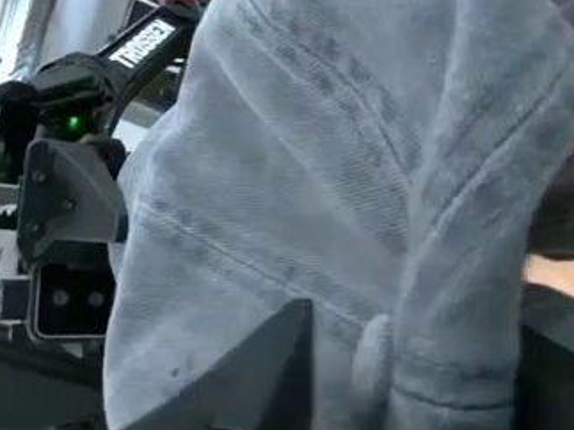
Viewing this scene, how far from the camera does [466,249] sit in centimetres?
8.3

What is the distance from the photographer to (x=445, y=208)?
0.086 meters

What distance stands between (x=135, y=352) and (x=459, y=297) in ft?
0.275

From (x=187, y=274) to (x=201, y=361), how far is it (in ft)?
0.066

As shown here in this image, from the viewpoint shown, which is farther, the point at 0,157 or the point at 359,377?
the point at 0,157

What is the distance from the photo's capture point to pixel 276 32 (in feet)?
0.375

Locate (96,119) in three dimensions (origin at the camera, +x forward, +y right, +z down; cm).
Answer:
(40.3, -13.0, -6.5)

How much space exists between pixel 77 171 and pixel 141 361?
16.4 cm

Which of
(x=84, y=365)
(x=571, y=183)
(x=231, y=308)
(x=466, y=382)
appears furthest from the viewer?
(x=84, y=365)

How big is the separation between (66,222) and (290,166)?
0.197m

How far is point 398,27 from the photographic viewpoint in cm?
9.9

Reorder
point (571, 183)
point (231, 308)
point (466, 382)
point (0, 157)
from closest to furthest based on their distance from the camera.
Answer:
1. point (466, 382)
2. point (571, 183)
3. point (231, 308)
4. point (0, 157)

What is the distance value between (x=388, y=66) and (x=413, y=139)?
0.046ft

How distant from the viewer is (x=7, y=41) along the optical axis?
5.044 metres

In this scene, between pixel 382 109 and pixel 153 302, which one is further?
pixel 153 302

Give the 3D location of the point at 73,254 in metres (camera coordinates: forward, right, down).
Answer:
(0.307, -0.111, 0.021)

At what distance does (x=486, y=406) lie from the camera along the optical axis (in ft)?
0.264

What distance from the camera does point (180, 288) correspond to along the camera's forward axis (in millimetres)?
133

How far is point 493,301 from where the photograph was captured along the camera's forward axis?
81 mm

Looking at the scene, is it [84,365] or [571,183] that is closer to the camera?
[571,183]

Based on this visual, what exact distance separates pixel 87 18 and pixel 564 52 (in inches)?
229.95

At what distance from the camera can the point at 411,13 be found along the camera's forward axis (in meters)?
0.097

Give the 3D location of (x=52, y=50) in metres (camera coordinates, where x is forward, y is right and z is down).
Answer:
(5.503, -2.187, -1.540)
